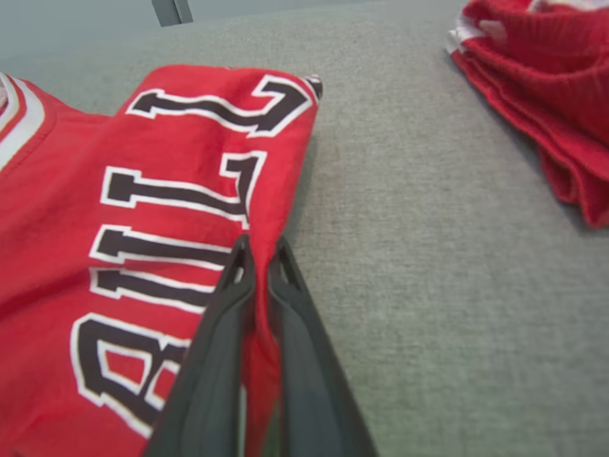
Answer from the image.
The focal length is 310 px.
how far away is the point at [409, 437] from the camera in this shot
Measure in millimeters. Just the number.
93
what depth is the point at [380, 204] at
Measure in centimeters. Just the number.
13.5
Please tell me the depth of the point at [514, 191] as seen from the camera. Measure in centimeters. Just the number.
13.8
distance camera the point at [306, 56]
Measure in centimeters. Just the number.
21.1
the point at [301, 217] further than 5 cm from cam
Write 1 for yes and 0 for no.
1
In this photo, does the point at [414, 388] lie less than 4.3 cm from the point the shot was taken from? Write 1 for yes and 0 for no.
0
